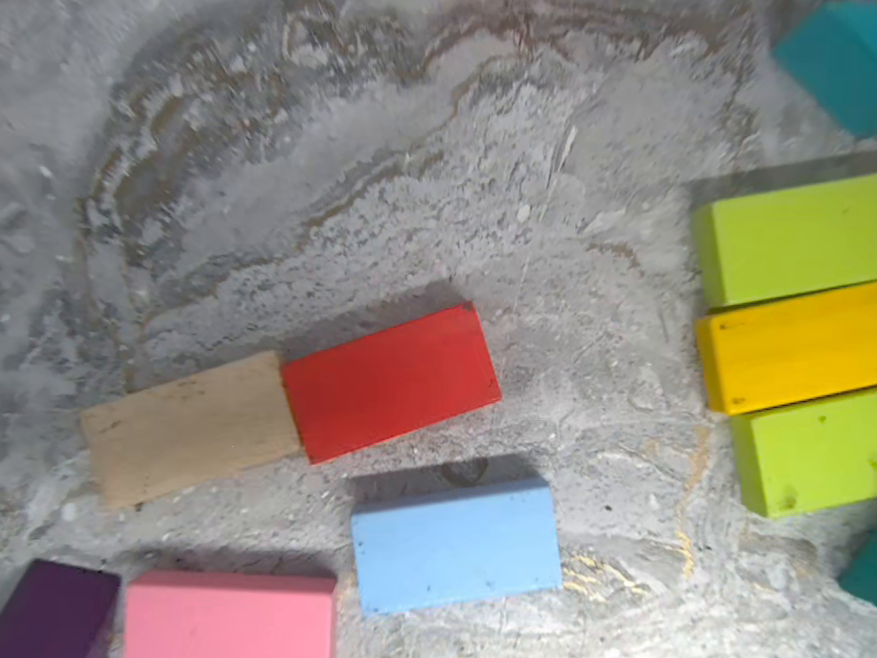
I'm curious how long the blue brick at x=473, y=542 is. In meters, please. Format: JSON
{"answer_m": 0.060}

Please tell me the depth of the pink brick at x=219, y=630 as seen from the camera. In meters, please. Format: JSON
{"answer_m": 0.190}

